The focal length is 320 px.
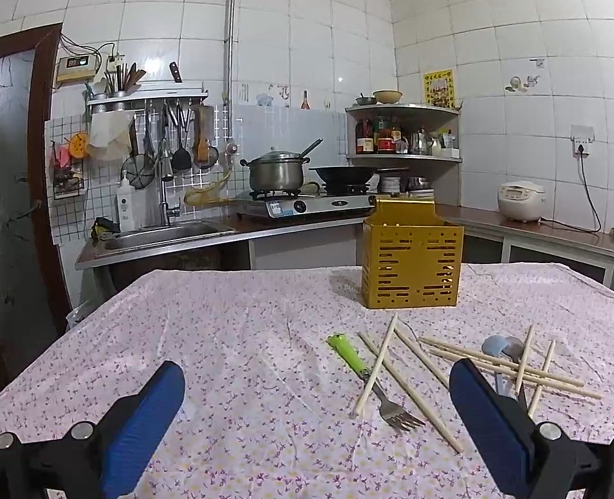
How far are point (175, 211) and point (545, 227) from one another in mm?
1728

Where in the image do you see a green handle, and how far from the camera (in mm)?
[357, 366], 325 mm

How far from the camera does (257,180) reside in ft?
4.48

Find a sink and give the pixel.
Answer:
[159, 235]

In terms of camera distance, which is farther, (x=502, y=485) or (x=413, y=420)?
(x=413, y=420)

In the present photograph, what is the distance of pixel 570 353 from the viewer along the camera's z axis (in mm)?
296

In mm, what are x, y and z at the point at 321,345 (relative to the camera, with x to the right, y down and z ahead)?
(18, 116, 380)

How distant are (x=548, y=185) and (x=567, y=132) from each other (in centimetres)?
33.4

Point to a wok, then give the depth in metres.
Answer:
(347,172), 1.550 metres

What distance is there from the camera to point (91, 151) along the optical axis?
1112 millimetres

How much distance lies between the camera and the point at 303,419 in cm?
25.2

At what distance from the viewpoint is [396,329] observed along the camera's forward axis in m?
0.41

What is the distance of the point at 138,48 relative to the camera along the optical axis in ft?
3.96

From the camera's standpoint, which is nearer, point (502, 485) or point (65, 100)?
point (502, 485)

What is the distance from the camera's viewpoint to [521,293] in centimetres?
50.7

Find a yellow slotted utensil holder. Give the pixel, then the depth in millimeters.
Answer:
[412, 269], 469 millimeters

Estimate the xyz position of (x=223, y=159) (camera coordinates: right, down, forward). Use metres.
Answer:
(-0.423, -0.461, 1.563)

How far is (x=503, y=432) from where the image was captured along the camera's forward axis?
0.208 ft

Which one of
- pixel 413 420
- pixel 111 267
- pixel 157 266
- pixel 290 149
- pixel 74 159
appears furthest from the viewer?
pixel 290 149

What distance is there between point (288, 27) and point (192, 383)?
1.99 meters

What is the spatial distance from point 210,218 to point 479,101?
174.0cm

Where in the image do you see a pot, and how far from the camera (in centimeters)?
(276, 169), 134.1 centimeters
